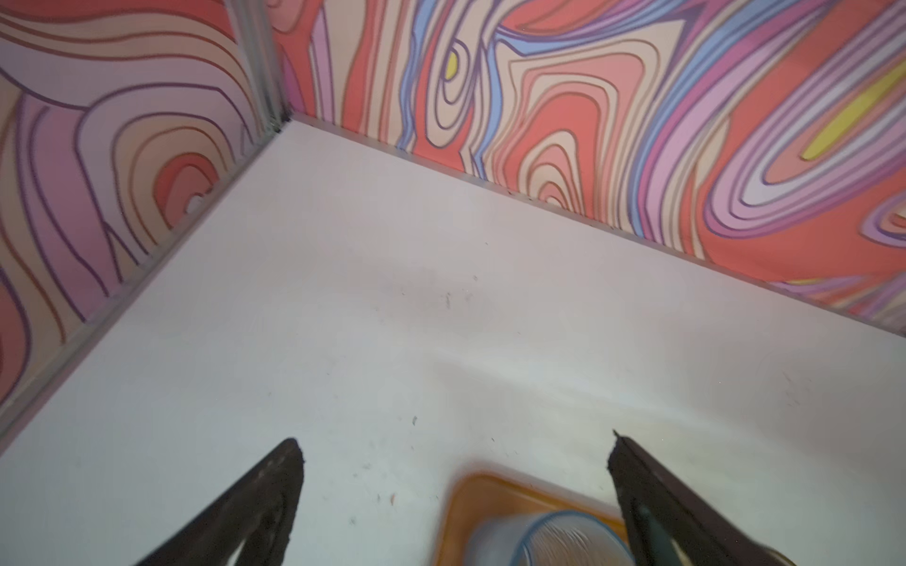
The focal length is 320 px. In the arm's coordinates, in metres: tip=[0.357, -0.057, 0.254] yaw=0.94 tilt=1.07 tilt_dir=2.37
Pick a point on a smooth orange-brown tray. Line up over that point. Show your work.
Smooth orange-brown tray: at (486, 496)
Where the gripper would land: (388, 492)
Error right in the image: about 0.090 m
Error up in the image: about -0.003 m
Image right, in the arm's axes = (cos(yaw), sin(yaw)) = (cos(0.94), sin(0.94)) = (0.590, 0.808)
Image up, in the arm's axes = (-sin(yaw), cos(yaw)) = (-0.808, 0.590)
Move = error right * image right + error up * image up = 0.090 * (0.590, 0.808) + (-0.003) * (-0.808, 0.590) = (0.056, 0.071) m
Target = tip + move = (0.357, -0.057) + (0.056, 0.071) = (0.413, 0.014) m
Distance to move = sqrt(0.056^2 + 0.071^2) = 0.090 m
Already lined up (within 0.02 m)? 0.090 >= 0.02, so no
